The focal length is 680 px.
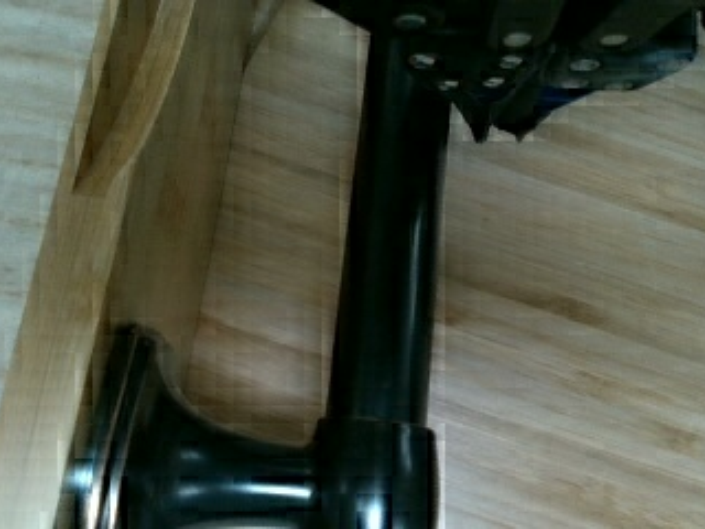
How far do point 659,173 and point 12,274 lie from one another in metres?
0.201

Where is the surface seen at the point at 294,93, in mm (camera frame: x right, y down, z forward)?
(-19, -56, 221)

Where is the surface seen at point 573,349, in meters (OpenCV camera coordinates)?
(0.066, 0.025, 0.203)

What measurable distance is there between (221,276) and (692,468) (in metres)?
0.148

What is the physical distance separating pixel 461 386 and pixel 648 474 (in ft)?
0.191

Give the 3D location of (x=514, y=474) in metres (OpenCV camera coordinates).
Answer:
(0.046, 0.059, 0.192)

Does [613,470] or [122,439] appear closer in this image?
[122,439]

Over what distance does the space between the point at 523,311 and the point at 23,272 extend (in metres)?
0.145

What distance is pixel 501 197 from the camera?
0.216 metres

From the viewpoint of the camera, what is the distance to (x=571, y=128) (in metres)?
0.225

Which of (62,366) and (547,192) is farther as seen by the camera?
(547,192)

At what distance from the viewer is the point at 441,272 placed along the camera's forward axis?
20.6cm

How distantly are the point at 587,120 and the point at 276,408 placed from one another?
138 millimetres

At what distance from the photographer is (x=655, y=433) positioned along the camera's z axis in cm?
19.8

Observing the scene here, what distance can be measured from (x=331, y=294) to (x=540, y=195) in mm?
75

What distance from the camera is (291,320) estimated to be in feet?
0.655

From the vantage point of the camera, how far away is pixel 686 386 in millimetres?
202

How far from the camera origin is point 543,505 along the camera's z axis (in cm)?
19.0

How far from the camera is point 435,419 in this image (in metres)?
0.195

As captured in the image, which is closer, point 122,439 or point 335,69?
point 122,439

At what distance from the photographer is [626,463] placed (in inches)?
7.68
